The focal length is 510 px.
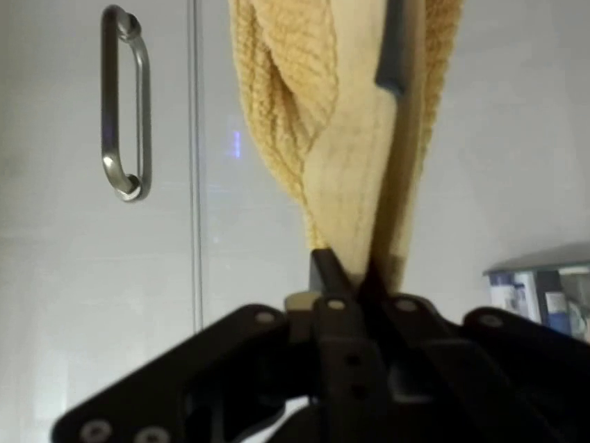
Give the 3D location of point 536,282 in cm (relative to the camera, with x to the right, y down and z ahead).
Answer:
(53.8, 13.7, 119.0)

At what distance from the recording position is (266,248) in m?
1.34

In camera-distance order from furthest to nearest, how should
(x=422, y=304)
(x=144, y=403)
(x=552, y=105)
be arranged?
(x=552, y=105) → (x=422, y=304) → (x=144, y=403)

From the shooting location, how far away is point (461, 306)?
1245mm

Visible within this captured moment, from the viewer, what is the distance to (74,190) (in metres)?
1.36

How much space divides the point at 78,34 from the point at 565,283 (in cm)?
134.3

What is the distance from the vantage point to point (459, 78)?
1.30 meters

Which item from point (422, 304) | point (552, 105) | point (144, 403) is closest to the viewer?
point (144, 403)

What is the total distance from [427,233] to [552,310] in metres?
0.31

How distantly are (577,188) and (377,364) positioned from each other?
123.3 centimetres

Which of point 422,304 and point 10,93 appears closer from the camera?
point 422,304

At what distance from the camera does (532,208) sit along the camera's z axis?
49.01 inches

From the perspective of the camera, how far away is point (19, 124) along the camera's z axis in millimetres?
1357

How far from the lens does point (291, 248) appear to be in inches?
52.19

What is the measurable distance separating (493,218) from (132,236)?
0.92 meters

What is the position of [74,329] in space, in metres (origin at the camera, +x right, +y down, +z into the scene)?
(-0.615, 0.300, 1.376)

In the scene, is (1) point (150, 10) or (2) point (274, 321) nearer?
(2) point (274, 321)

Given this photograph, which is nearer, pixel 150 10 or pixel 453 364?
pixel 453 364

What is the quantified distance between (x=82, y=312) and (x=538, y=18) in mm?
1377

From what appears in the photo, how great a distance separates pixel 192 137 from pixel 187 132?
2.0cm

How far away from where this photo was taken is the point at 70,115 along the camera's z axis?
135.0cm

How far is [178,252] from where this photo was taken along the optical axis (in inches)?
52.96

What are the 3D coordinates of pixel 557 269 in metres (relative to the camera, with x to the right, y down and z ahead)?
(0.570, 0.105, 1.166)
